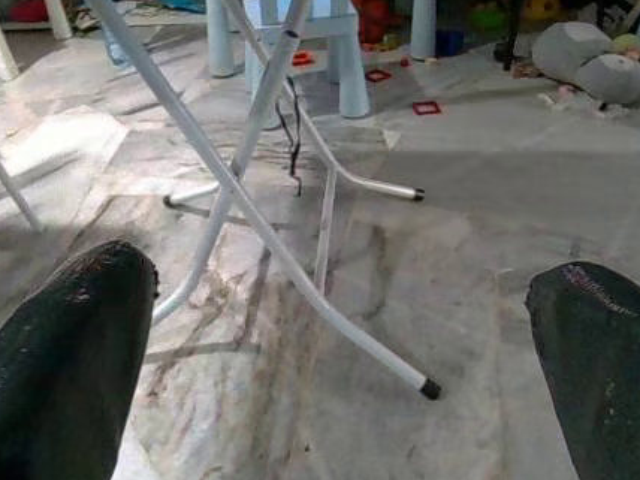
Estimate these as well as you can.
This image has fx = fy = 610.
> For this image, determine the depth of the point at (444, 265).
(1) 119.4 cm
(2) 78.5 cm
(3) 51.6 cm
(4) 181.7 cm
(1)
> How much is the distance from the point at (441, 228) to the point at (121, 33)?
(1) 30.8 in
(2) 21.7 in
(1)
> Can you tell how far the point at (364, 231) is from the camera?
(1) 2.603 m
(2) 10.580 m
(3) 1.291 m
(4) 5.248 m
(3)
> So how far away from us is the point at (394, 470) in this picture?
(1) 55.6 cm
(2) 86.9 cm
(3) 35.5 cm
(2)
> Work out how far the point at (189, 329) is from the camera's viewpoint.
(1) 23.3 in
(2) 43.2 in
(2)
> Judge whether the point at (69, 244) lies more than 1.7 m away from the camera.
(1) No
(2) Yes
(1)
